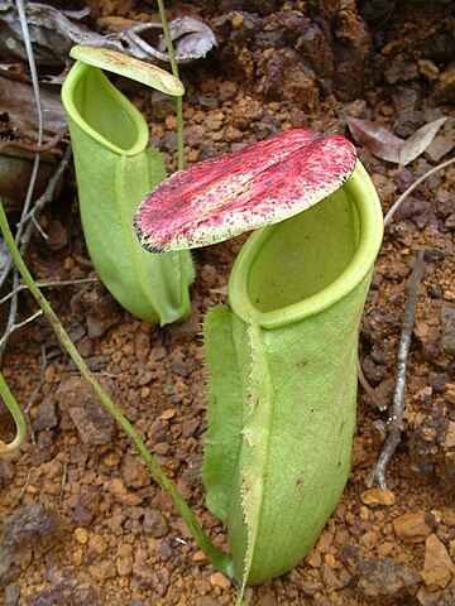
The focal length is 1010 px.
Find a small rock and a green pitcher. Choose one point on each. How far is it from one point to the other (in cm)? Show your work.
Small rock: pixel (87, 410), depth ~ 42.4 cm
Green pitcher: pixel (276, 333), depth ~ 32.7 cm
Gap in the image plane ~ 8.2 cm
Depth gap = 42.4 - 32.7 = 9.7 cm
Total distance = sqrt(gap in the image plane**2 + depth gap**2) = sqrt(8.2**2 + 9.7**2) = 12.7 cm
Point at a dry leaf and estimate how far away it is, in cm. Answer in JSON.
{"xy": [392, 142], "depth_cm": 48.0}
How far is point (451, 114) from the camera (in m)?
0.486
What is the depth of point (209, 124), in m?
0.483
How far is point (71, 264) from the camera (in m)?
0.472
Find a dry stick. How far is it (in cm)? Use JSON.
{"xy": [401, 373], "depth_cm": 40.8}
